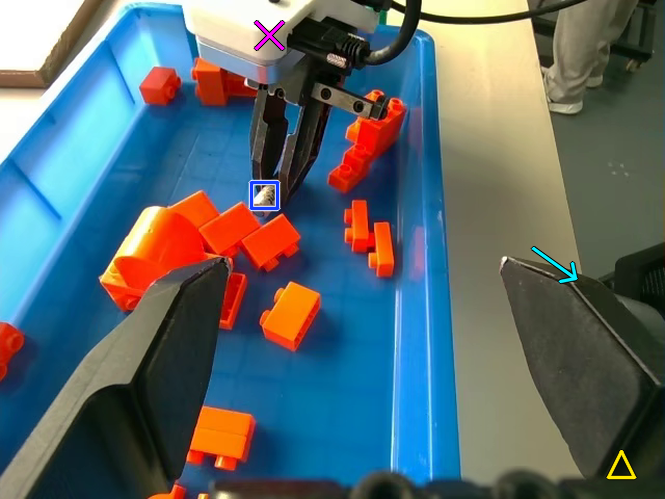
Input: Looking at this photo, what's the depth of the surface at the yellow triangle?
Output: about 64 mm
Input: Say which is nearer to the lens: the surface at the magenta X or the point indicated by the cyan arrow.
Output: the point indicated by the cyan arrow
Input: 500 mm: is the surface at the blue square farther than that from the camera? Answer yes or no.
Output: no
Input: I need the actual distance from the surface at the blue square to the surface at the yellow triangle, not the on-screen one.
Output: about 216 mm
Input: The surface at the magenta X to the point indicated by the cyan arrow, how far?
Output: about 139 mm
